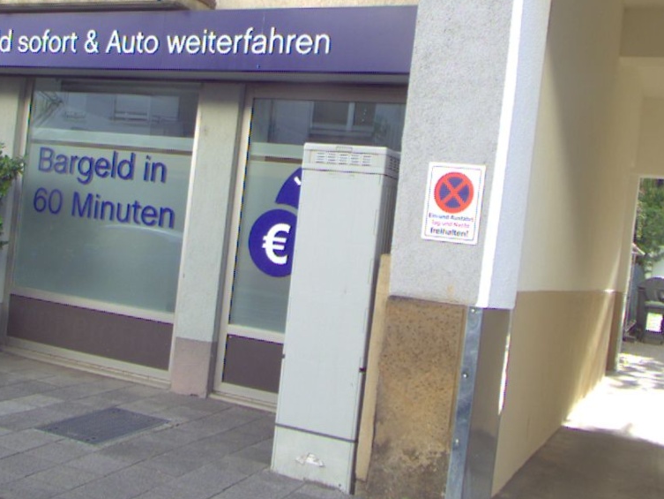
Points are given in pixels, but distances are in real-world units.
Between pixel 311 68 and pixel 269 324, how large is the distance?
1.95 m

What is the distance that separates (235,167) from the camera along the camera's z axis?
6.83 meters

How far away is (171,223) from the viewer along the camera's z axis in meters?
7.08

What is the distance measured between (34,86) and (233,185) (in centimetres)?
229

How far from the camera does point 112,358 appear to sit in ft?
23.7

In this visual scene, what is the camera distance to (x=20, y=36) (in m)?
7.02

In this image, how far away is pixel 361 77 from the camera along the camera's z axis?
6.16 metres

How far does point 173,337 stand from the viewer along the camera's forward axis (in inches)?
277

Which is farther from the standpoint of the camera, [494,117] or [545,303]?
[545,303]

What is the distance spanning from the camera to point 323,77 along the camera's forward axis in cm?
630

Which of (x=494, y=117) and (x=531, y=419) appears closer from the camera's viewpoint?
(x=494, y=117)

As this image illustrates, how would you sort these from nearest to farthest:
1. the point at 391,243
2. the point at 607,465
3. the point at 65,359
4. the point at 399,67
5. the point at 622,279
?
1. the point at 391,243
2. the point at 399,67
3. the point at 607,465
4. the point at 65,359
5. the point at 622,279

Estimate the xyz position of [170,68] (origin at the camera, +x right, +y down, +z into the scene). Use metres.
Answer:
(-1.22, -1.31, 6.46)

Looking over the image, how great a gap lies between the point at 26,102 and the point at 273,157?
2554mm

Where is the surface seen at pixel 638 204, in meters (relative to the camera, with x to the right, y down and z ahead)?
(4.80, -0.68, 14.54)

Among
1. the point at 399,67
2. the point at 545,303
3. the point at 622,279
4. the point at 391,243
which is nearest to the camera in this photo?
the point at 391,243

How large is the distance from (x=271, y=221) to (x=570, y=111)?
7.69 ft

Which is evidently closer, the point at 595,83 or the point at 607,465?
the point at 607,465

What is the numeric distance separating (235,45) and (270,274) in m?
1.69

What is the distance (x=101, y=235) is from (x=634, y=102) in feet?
25.5

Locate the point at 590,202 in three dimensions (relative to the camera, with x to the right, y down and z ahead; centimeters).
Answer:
(237, -41, 849)

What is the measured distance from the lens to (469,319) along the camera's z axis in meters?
4.65

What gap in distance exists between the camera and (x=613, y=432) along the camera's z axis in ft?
27.7
